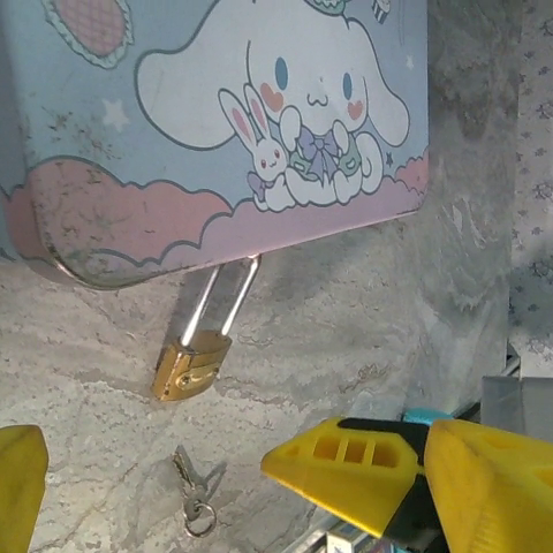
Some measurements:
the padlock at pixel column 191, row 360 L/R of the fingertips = left
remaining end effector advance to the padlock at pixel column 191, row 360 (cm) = 7.4
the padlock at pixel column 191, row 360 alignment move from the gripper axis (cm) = left: 1.6, down: 3.2
